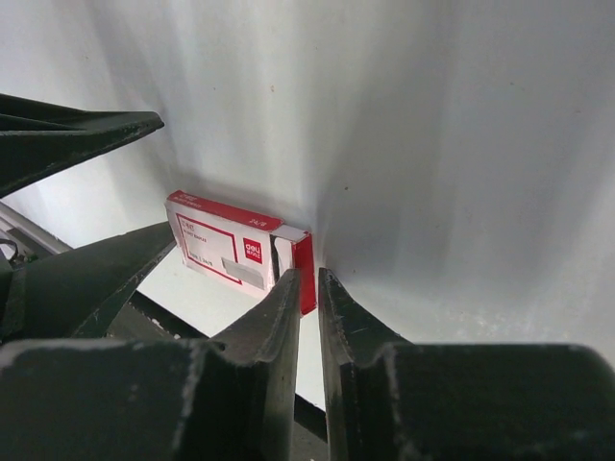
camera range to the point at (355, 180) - 117 millimeters
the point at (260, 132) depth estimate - 133 millimeters
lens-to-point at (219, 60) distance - 131 millimeters
